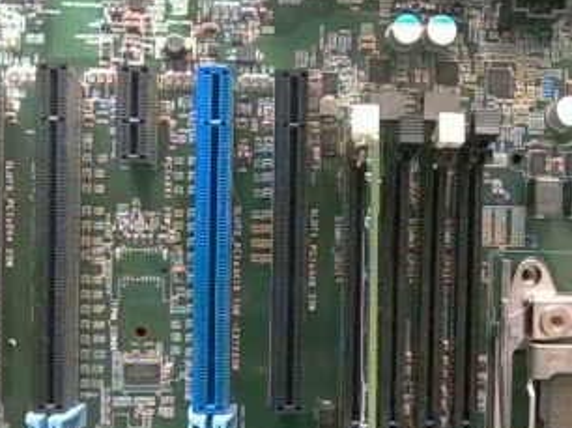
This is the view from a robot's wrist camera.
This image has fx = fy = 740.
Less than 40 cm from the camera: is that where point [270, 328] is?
yes
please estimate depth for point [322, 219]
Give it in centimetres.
about 20.4 cm
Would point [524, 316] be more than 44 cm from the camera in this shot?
no
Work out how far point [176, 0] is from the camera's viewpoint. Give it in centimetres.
about 20.6 cm
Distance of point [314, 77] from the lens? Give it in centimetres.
about 20.6 cm
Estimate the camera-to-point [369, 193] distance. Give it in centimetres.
about 19.6 cm
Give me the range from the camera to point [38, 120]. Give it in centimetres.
about 19.9 cm
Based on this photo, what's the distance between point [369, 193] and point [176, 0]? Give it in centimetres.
about 7.5 cm
